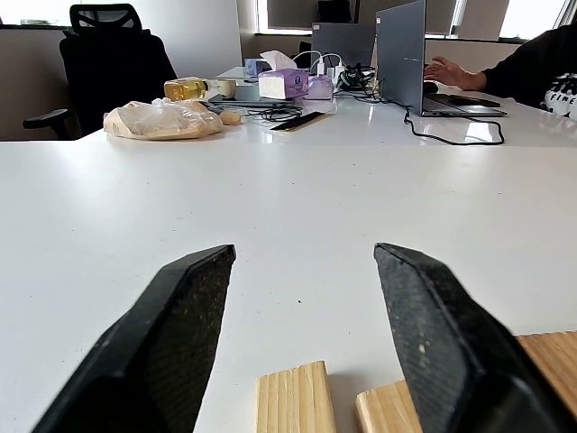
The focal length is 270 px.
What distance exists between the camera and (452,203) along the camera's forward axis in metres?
0.34

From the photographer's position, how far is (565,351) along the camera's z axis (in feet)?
0.48

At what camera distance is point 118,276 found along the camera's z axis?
232mm

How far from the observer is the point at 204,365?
7.4cm

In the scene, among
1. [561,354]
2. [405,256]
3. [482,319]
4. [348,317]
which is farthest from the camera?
[348,317]

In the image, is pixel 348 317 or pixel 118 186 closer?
pixel 348 317

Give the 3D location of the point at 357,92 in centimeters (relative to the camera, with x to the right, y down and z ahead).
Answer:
(23.3, -53.7, 104.1)

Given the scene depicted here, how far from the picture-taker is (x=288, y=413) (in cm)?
12.8

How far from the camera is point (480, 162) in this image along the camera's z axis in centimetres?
46.0

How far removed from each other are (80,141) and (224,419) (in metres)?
0.63

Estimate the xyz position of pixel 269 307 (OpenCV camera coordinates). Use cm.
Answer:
(-2.1, 5.6, 20.8)

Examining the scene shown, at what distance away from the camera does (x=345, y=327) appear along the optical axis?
19.6cm

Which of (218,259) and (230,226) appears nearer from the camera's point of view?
(218,259)

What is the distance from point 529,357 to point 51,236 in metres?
0.37

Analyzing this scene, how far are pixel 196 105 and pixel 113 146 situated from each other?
7.21 inches

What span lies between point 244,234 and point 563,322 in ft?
0.90

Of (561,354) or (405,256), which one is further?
(561,354)

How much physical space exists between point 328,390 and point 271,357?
0.159 feet

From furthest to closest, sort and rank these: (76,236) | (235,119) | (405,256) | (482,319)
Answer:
(235,119) > (76,236) > (405,256) > (482,319)

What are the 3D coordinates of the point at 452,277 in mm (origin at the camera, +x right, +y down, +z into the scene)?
(38, 11, 67)

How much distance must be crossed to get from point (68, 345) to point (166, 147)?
44.4cm

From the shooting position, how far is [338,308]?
209mm

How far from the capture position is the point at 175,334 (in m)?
0.06
